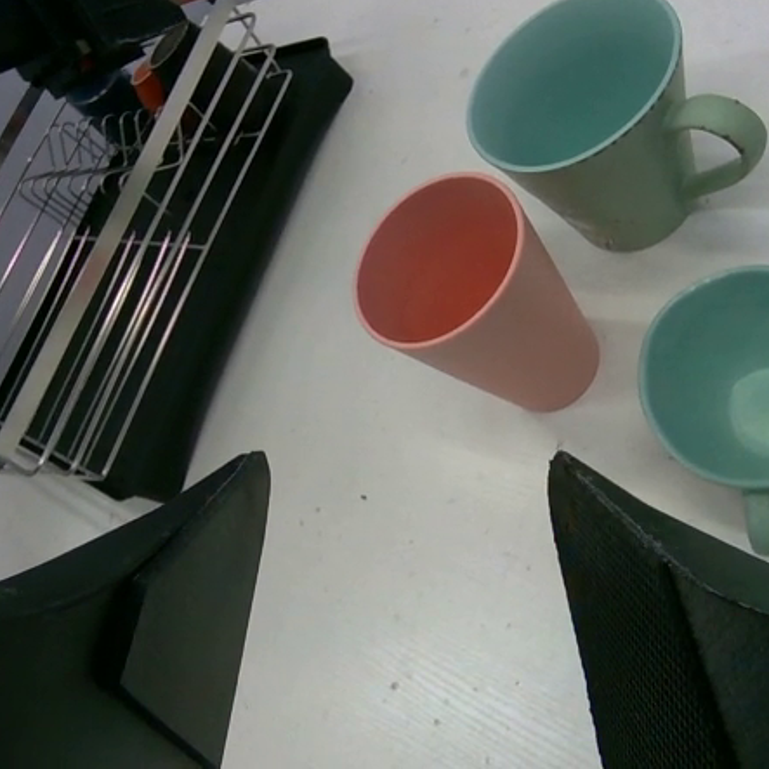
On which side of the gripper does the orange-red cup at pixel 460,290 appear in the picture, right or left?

Right

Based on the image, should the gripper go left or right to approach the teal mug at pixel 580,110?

Right

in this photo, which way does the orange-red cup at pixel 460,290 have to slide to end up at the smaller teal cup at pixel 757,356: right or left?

Right

